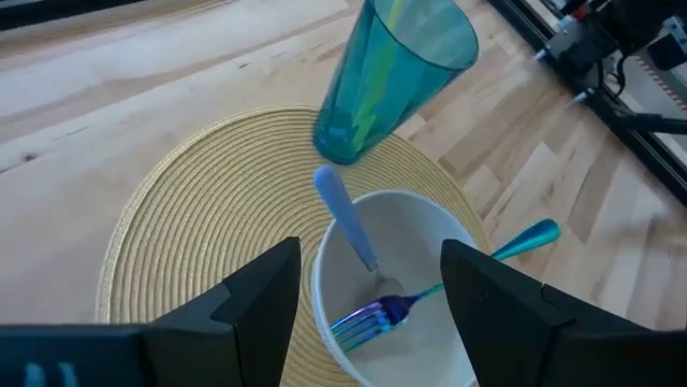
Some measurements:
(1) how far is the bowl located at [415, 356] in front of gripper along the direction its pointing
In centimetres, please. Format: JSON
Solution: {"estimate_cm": 16.3}
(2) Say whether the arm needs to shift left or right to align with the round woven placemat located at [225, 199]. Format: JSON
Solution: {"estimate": "left"}
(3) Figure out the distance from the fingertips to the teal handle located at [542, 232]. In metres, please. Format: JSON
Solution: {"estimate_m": 0.266}
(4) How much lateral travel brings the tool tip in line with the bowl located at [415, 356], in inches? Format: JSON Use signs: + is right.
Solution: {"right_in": 2.2}
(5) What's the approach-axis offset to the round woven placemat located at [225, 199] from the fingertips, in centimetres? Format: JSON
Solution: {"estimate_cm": 21.0}
